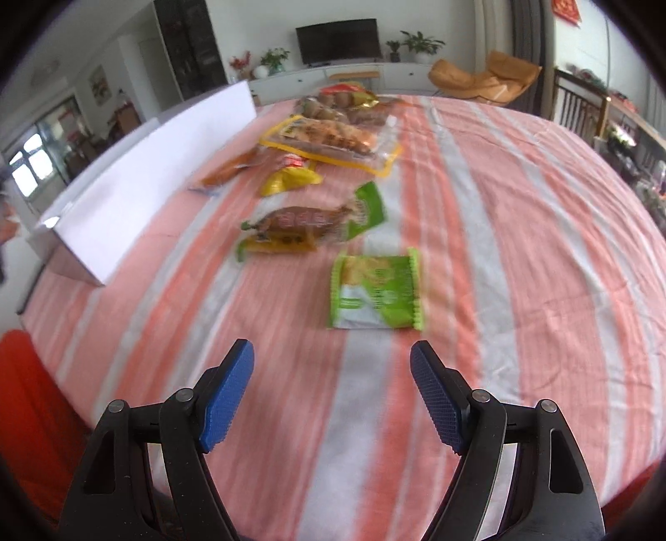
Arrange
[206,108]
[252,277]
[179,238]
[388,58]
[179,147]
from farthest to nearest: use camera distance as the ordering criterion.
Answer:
1. [388,58]
2. [206,108]
3. [179,147]
4. [179,238]
5. [252,277]

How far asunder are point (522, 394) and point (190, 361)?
20.4 centimetres

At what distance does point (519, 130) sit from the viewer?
0.32 metres

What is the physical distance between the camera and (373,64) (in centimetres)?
190.0

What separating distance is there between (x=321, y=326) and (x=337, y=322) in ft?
0.04

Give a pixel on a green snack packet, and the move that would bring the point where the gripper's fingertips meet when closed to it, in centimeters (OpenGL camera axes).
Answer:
[376,294], offset (2.6, 2.6, -1.8)

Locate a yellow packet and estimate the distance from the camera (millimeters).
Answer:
(289,179), 245 millimeters

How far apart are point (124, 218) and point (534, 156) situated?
0.56 metres

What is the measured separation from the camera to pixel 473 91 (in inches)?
44.67

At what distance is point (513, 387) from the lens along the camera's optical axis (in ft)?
0.35

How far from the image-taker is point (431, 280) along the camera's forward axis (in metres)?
0.16

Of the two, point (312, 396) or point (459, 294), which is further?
point (459, 294)

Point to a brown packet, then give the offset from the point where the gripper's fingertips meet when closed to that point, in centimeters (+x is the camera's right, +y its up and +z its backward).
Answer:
(299, 226), offset (-2.3, 7.2, -5.2)

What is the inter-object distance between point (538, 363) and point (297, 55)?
323.8cm

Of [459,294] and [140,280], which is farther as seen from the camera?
[140,280]

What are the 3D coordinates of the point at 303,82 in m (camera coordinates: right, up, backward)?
(-0.287, 2.104, -2.210)

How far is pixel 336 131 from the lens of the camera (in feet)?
0.83

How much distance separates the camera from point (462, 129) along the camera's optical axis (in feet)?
1.03

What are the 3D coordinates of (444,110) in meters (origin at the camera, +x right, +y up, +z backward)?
(0.216, 0.313, -0.379)

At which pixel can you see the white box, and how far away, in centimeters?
(137, 187), 25.0 centimeters

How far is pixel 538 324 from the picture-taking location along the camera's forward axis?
0.12 meters
